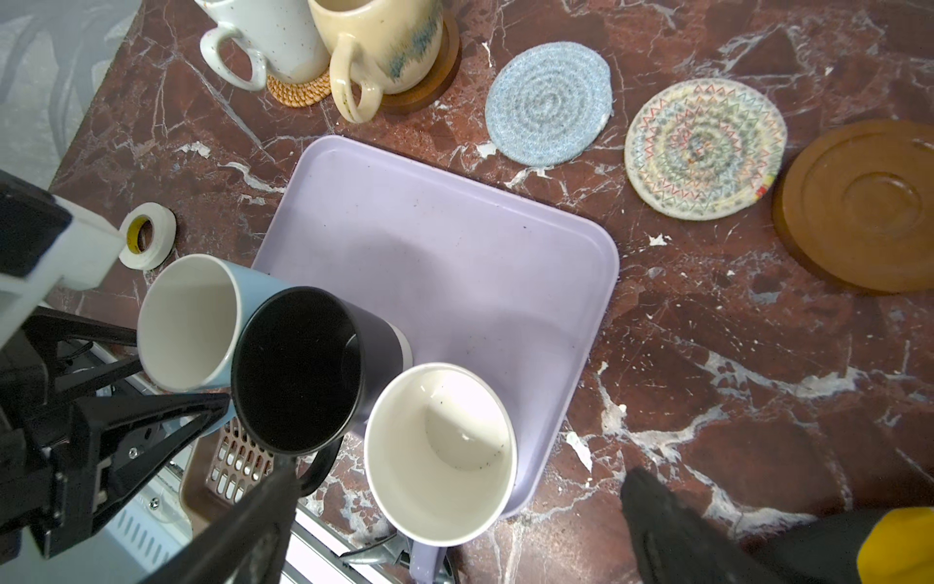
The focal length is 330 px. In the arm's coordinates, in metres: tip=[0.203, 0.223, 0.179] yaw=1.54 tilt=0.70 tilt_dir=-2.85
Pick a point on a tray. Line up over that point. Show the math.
Tray: pixel (484, 270)
Where the gripper would land: (507, 405)
Offset right in the picture ≈ -0.015 m
Offset up in the picture ≈ 0.102 m
Picture right, in the arm's axes = (cos(yaw), sin(yaw)) = (cos(1.54), sin(1.54)) = (0.031, 1.000)
Picture up, in the arm's axes = (-sin(yaw), cos(yaw)) = (-1.000, 0.031)
Move = offset right × picture right + offset up × picture up = -0.015 × (0.031, 1.000) + 0.102 × (-1.000, 0.031) = (-0.102, -0.012) m
Goal = tip + move = (0.203, 0.223) + (-0.102, -0.012) = (0.101, 0.211) m
Length of the move = √((-0.102)² + (-0.012)²) = 0.103 m
Lined up to begin with (within 0.02 m)? 0.103 ≥ 0.02, so no
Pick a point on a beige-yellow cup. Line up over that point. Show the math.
Beige-yellow cup: pixel (381, 37)
Where the gripper would land: (507, 405)
Offset right in the picture ≈ -0.075 m
Offset up in the picture ≈ 0.252 m
Picture right, in the arm's axes = (cos(yaw), sin(yaw)) = (cos(1.54), sin(1.54)) = (0.031, 1.000)
Picture up, in the arm's axes = (-sin(yaw), cos(yaw)) = (-1.000, 0.031)
Move = offset right × picture right + offset up × picture up = -0.075 × (0.031, 1.000) + 0.252 × (-1.000, 0.031) = (-0.254, -0.067) m
Goal = tip + move = (0.203, 0.223) + (-0.254, -0.067) = (-0.051, 0.156) m
Length of the move = √((-0.254)² + (-0.067)²) = 0.263 m
Lined up to begin with (within 0.02 m)? 0.263 ≥ 0.02, so no
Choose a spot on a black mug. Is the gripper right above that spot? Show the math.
Black mug: pixel (319, 354)
Where the gripper would land: (507, 405)
Offset right in the picture ≈ -0.142 m
Offset up in the picture ≈ 0.039 m
Picture right, in the arm's axes = (cos(yaw), sin(yaw)) = (cos(1.54), sin(1.54)) = (0.031, 1.000)
Picture up, in the arm's axes = (-sin(yaw), cos(yaw)) = (-1.000, 0.031)
Move = offset right × picture right + offset up × picture up = -0.142 × (0.031, 1.000) + 0.039 × (-1.000, 0.031) = (-0.043, -0.141) m
Goal = tip + move = (0.203, 0.223) + (-0.043, -0.141) = (0.160, 0.082) m
Length of the move = √((-0.043)² + (-0.141)²) = 0.147 m
Lined up (within 0.02 m)? 0.147 ≥ 0.02, so no
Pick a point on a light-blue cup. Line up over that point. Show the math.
Light-blue cup: pixel (206, 295)
Where the gripper would land: (507, 405)
Offset right in the picture ≈ -0.209 m
Offset up in the picture ≈ 0.079 m
Picture right, in the arm's axes = (cos(yaw), sin(yaw)) = (cos(1.54), sin(1.54)) = (0.031, 1.000)
Picture up, in the arm's axes = (-sin(yaw), cos(yaw)) = (-1.000, 0.031)
Move = offset right × picture right + offset up × picture up = -0.209 × (0.031, 1.000) + 0.079 × (-1.000, 0.031) = (-0.085, -0.207) m
Goal = tip + move = (0.203, 0.223) + (-0.085, -0.207) = (0.118, 0.016) m
Length of the move = √((-0.085)² + (-0.207)²) = 0.224 m
Lined up to begin with (within 0.02 m)? 0.224 ≥ 0.02, so no
